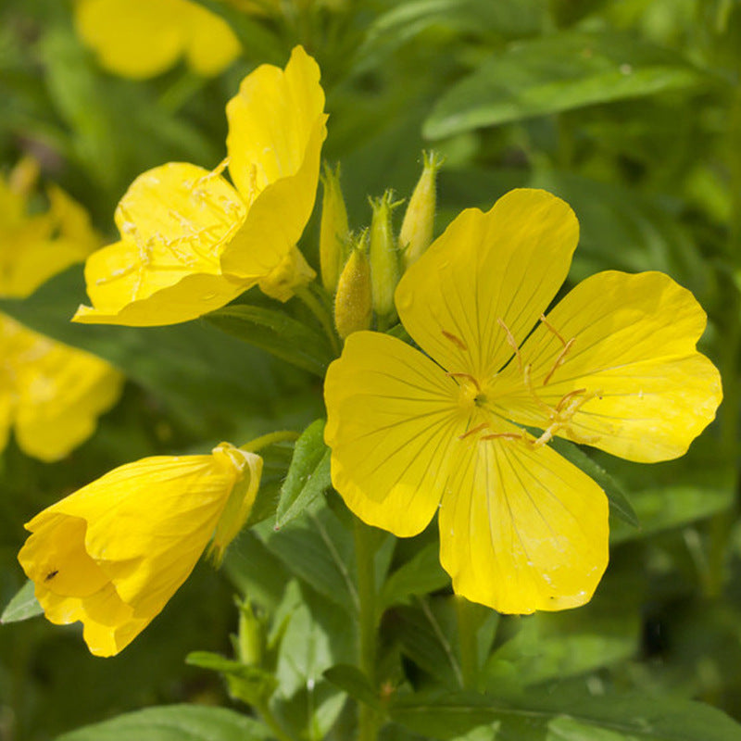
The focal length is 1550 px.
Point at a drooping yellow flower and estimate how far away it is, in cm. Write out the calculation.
Pixel: (510, 386)
Edges: (440, 557), (577, 223)
Size in pixels = √((577 − 440)² + (557 − 223)²) = 361 px
Actual size ≈ 4.5 cm
Distance from the camera = focal length × actual size ÷ size in pixels = 1550 × 4.5 ÷ 361 = 19.3 cm
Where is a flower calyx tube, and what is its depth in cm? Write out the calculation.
Pixel: (383, 255)
Edges: (383, 194), (384, 317)
Size in pixels = √((384 − 383)² + (317 − 194)²) = 123 px
Actual size ≈ 1.5 cm
Distance from the camera = focal length × actual size ÷ size in pixels = 1550 × 1.5 ÷ 123 = 18.9 cm
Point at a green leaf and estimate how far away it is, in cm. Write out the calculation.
Pixel: (557, 79)
Edges: (434, 106), (679, 56)
Size in pixels = √((679 − 434)² + (106 − 56)²) = 250 px
Actual size ≈ 4.2 cm
Distance from the camera = focal length × actual size ÷ size in pixels = 1550 × 4.2 ÷ 250 = 26.0 cm
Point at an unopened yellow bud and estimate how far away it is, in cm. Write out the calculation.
Pixel: (332, 229)
Edges: (332, 293), (337, 165)
Size in pixels = √((337 − 332)² + (293 − 165)²) = 128 px
Actual size ≈ 1.7 cm
Distance from the camera = focal length × actual size ÷ size in pixels = 1550 × 1.7 ÷ 128 = 20.6 cm
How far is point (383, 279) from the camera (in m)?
0.194
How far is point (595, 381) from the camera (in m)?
0.200
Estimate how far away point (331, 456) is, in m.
0.184
